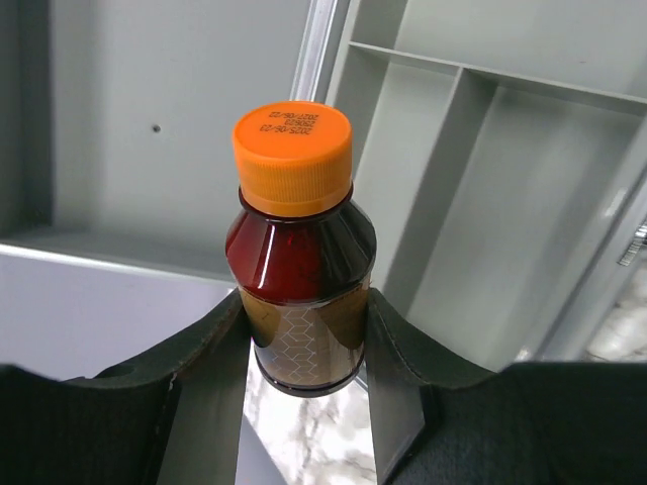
With the point at (x=617, y=267) as zero, what's the depth of the point at (x=485, y=34)? Report lengths in m. Format: JSON
Answer:
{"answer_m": 0.057}
Estimate depth: the point at (x=445, y=93). Report lengths in m. Format: JSON
Answer:
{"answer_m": 0.199}
the point at (x=499, y=47) or the point at (x=266, y=159) nearer to camera
Format: JSON
Answer:
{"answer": "point at (x=266, y=159)"}
Please give distance of the point at (x=499, y=47) from the point at (x=445, y=93). Report lengths in m. Format: JSON
Answer:
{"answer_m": 0.032}
Measure how far the point at (x=485, y=34) and the point at (x=266, y=159) are from each other. Report lengths in m. Format: JSON
Answer:
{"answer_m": 0.149}
